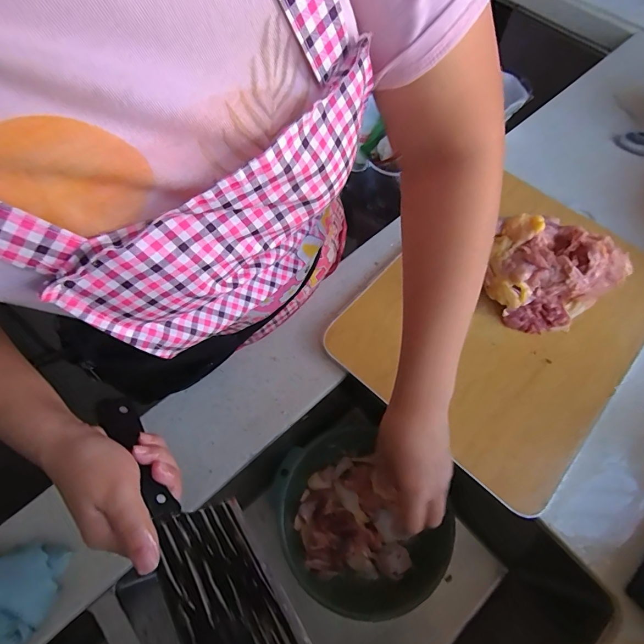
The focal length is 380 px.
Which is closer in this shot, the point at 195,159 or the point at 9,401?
the point at 195,159

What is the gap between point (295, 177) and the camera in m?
0.206

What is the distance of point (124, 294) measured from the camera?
8.08 inches

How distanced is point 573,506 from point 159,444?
1.362 ft

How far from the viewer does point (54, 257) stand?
0.178 m

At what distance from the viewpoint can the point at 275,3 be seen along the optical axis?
16.2cm

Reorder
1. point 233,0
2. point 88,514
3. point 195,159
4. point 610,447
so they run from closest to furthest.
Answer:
1. point 233,0
2. point 195,159
3. point 88,514
4. point 610,447

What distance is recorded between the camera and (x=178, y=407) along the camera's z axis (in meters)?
0.444

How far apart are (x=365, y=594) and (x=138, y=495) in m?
0.421

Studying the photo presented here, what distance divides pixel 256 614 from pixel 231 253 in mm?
247

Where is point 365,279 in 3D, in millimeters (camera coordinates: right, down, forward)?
(58, -58, 514)

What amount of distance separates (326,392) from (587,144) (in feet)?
2.021

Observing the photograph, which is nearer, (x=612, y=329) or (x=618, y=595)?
(x=618, y=595)

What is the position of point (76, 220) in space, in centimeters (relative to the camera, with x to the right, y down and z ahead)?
(-11.4, -4.7, 17.7)

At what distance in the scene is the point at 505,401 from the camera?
0.438 metres

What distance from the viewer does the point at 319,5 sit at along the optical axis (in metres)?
0.173

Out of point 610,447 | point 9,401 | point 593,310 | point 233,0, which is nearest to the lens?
point 233,0

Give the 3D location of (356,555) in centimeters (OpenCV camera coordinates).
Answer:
(4.8, 32.3, 52.6)

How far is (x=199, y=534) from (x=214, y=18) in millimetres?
314

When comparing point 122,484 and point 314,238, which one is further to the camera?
point 314,238

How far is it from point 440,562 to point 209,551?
1.200 feet

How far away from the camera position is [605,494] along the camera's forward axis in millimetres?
406

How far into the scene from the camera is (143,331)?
0.242 meters
